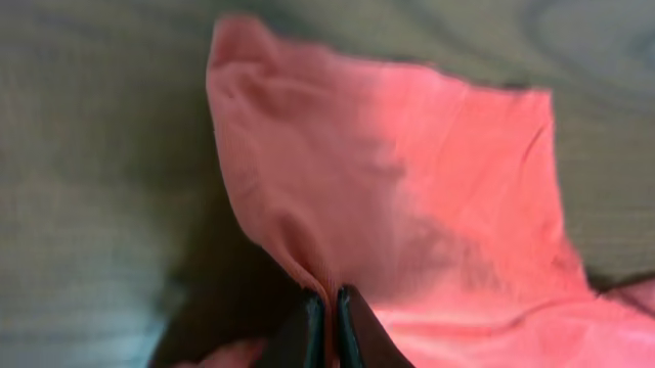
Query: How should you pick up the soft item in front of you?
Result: Pinch a fold and lift gently.
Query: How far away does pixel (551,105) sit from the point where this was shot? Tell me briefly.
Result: 209 mm or so.
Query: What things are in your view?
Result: A pinkish-red cloth on a dark wood-grained surface, with dark gripper tips at the bottom edge.
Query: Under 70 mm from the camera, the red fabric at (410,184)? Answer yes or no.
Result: no
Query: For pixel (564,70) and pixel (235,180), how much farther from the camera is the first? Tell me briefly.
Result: Roughly 72 mm.
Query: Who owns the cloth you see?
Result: Can't tell from the photo.
